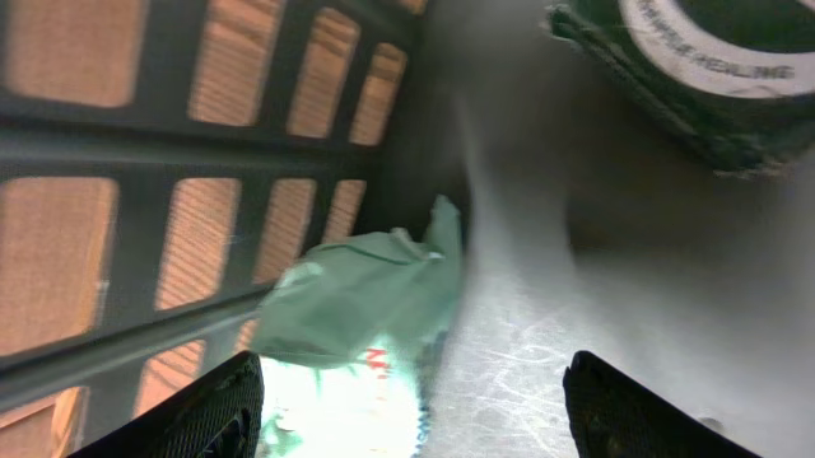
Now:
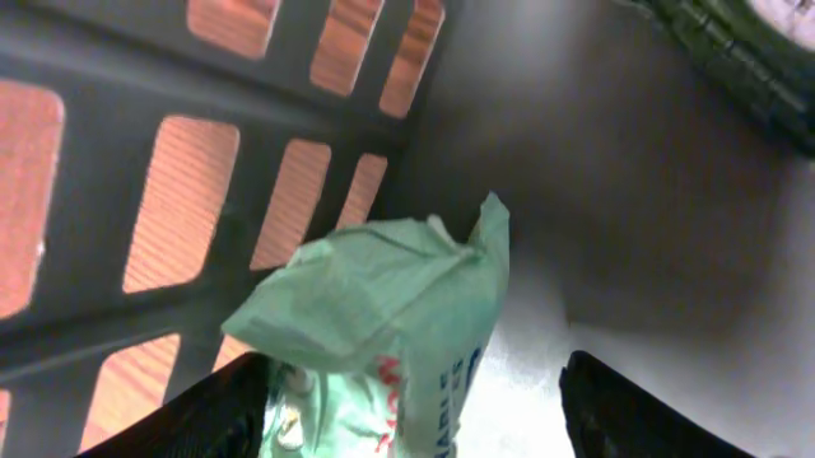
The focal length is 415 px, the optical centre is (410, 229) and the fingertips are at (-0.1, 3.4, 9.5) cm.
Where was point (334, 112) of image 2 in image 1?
[313, 152]
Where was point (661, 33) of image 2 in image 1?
[586, 60]
